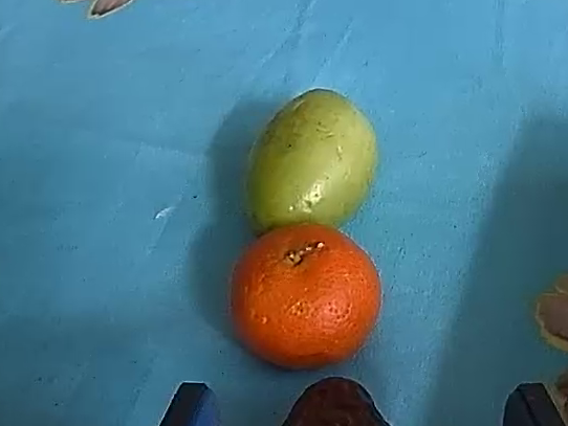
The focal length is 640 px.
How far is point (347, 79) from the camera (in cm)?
24.0
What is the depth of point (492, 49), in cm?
25.0
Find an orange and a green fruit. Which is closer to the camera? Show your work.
Orange: pixel (304, 290), depth ≈ 15.2 cm
Green fruit: pixel (315, 153), depth ≈ 18.0 cm
Depths: 15.2 < 18.0
Closer: orange
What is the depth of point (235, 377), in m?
0.164
